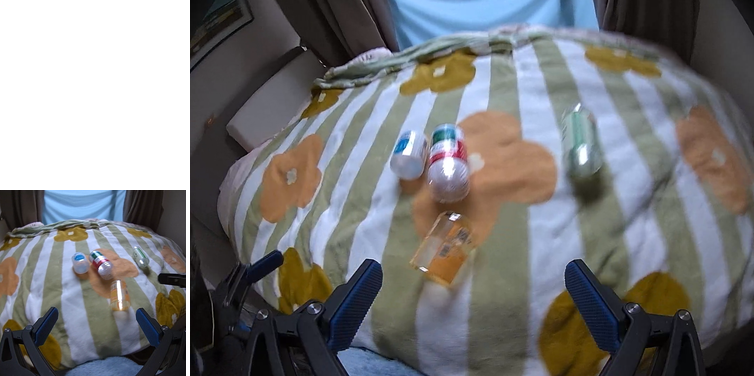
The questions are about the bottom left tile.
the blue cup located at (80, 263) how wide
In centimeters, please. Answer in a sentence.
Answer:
A gripper closing on the blue cup located at (80, 263) needs an opening of about 6.1 cm.
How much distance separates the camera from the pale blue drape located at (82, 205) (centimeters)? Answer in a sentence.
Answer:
The pale blue drape located at (82, 205) appears at a camera distance of 84.9 cm.
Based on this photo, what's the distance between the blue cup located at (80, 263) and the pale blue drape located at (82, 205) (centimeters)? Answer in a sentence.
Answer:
Measured in 3D, the distance from the blue cup located at (80, 263) to the pale blue drape located at (82, 205) is 104.1 cm.
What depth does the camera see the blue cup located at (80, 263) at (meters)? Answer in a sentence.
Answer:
Along the camera's viewing axis, the blue cup located at (80, 263) is 0.324 m out.
